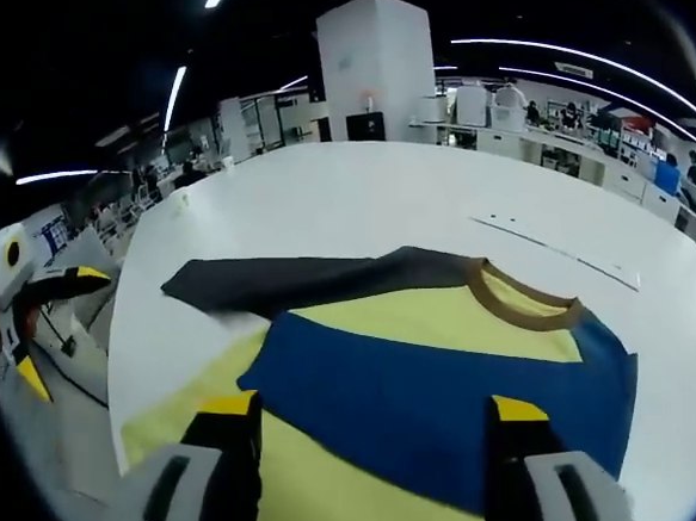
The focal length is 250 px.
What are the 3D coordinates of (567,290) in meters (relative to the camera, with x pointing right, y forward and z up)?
(0.249, 0.205, -0.028)

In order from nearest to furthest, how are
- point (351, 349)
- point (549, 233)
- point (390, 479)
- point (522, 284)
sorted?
point (390, 479), point (351, 349), point (522, 284), point (549, 233)

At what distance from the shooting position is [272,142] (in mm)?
5312

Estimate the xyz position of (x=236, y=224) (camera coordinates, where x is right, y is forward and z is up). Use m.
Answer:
(-0.235, 0.493, 0.078)

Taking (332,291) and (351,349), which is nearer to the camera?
(351,349)

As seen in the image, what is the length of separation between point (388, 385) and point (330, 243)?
231mm

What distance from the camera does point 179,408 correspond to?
0.537ft

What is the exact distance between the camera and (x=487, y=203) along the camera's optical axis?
41.1cm

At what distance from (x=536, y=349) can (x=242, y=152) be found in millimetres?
6031

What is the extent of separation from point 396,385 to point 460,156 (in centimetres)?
81.8

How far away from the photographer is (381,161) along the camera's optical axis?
76.0 cm

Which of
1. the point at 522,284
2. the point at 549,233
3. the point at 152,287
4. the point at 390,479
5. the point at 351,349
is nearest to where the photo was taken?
the point at 390,479

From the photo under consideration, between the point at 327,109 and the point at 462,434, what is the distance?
325.1 centimetres

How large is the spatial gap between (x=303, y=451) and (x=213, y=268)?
0.311 meters

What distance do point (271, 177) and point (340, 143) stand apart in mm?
627

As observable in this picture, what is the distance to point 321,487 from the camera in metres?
0.109

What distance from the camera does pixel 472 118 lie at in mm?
1778

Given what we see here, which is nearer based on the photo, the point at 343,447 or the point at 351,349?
the point at 343,447

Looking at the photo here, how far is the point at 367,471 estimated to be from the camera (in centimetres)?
11.4

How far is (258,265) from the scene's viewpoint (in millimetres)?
337

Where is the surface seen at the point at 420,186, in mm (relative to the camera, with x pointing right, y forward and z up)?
(155, 514, 163)

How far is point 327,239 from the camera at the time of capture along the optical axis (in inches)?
14.56

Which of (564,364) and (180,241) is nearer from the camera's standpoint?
(564,364)
